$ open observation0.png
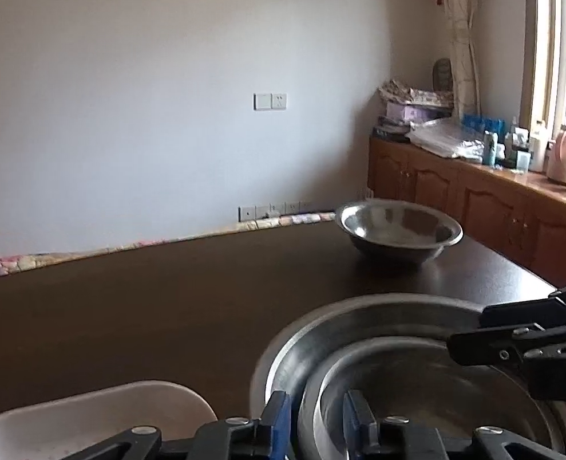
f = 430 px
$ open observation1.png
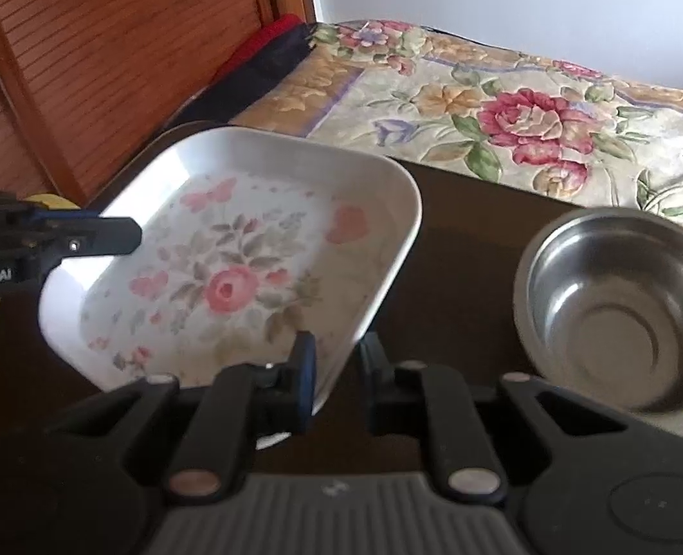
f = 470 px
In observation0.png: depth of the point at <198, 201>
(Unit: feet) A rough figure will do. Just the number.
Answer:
7
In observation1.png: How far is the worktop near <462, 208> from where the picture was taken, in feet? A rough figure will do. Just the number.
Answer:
1
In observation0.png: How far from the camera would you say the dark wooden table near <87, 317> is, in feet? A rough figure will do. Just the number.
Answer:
1
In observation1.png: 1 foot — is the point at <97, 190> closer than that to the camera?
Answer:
No
